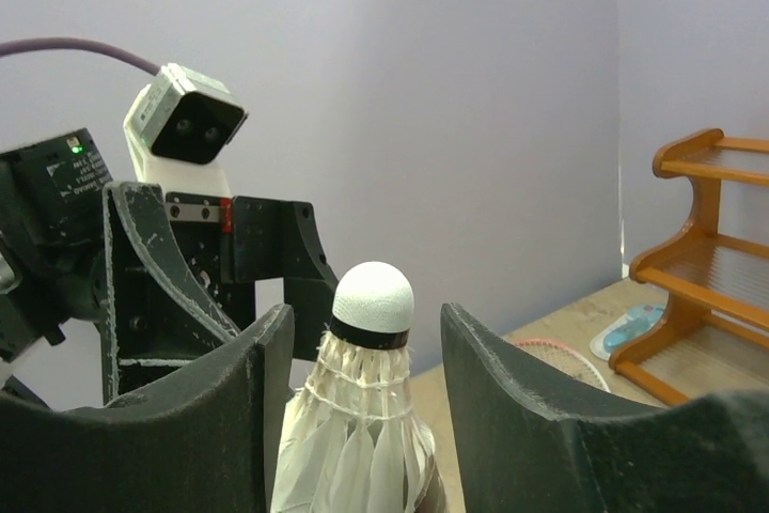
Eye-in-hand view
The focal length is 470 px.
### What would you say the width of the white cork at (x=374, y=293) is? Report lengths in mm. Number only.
25

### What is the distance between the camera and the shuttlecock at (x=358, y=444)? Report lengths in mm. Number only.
143

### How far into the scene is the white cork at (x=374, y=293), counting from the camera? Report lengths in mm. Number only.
143

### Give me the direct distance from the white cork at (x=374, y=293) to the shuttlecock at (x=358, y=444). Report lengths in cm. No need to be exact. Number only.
5

